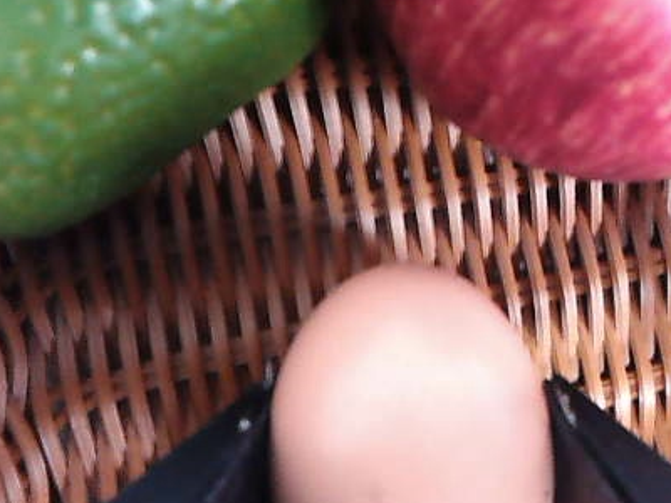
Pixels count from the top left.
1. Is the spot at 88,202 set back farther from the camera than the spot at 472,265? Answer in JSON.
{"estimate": false}
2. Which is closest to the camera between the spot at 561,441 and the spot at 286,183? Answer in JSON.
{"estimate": "spot at 561,441"}
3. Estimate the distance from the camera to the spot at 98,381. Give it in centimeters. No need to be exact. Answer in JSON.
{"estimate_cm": 14}
